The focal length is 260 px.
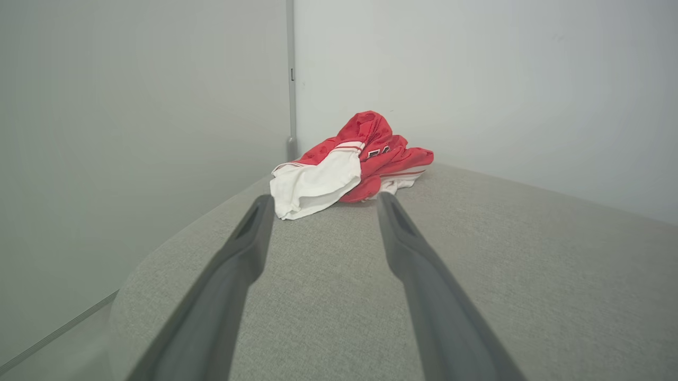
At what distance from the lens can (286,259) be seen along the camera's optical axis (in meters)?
0.28

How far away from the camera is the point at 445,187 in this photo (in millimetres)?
423

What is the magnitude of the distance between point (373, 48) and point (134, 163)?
629 millimetres

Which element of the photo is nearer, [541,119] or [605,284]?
[605,284]

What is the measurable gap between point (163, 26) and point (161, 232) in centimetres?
43.8

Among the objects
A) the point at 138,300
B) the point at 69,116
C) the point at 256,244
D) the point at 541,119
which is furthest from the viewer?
the point at 541,119

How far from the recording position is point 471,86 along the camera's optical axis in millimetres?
616

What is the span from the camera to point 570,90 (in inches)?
20.65

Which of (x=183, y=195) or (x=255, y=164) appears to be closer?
(x=183, y=195)

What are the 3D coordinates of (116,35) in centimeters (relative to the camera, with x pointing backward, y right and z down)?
(-41.4, -37.2, -24.9)

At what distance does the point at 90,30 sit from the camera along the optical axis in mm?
382

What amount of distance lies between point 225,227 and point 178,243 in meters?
0.06

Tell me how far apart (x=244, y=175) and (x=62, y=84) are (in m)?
0.45

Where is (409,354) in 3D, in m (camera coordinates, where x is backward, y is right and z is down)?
(-0.202, 0.058, 0.137)

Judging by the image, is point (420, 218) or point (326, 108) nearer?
point (420, 218)

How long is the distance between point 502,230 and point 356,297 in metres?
0.21

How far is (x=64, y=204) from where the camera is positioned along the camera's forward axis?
41.6 cm

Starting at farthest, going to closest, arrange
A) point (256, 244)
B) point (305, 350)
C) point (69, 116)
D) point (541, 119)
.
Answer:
point (541, 119)
point (69, 116)
point (305, 350)
point (256, 244)

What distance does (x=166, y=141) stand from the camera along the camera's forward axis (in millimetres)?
546

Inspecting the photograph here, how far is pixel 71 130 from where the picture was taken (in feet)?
1.30

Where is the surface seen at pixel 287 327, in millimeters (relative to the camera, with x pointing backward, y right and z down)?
(-221, -43, 125)

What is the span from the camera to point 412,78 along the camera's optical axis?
67.6cm

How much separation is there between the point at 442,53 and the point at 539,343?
61.9 centimetres
